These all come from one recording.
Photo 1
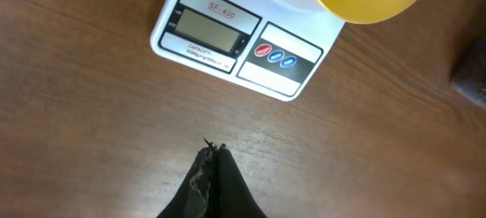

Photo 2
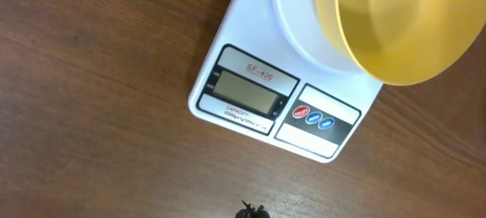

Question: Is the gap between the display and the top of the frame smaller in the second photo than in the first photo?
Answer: no

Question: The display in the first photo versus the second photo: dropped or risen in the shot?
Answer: risen

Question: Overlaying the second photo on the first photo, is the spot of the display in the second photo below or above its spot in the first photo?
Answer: below

